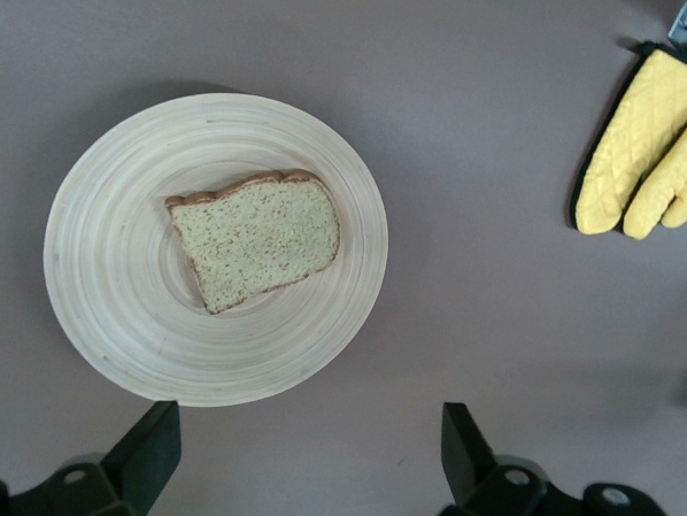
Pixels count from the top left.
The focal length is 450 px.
How do the spot at x=61, y=146 and the spot at x=170, y=433 compare, which is closer to the camera?
Answer: the spot at x=170, y=433
What's the depth to the spot at x=404, y=272?
Answer: ~53 cm
Tell which is farther away: the spot at x=393, y=110 or the spot at x=112, y=287.
Answer: the spot at x=393, y=110
Where along the depth axis is the spot at x=99, y=201, counting from the camera?
Answer: ~35 cm
I want to know how far the spot at x=273, y=147 is from the camera.
Answer: ~39 cm
How much is the distance from the spot at x=112, y=287 to the spot at x=99, y=201?
Answer: ~8 cm
